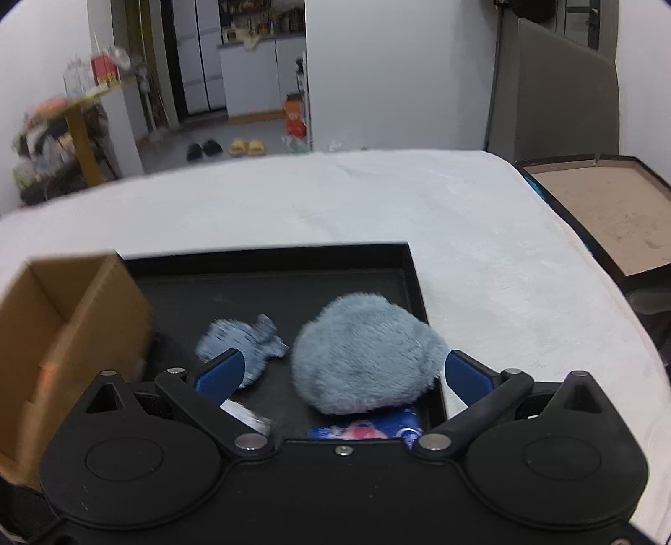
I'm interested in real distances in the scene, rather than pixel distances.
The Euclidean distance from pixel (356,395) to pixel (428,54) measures 1.536 meters.
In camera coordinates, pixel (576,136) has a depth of 0.553 meters.
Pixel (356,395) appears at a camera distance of 0.165 meters.
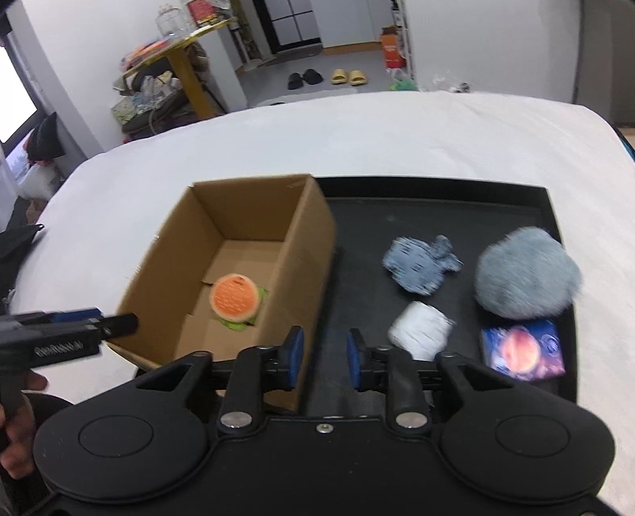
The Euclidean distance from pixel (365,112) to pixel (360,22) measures 2.280 meters.
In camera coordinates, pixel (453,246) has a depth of 0.291 meters.
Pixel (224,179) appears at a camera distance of 0.298 meters.
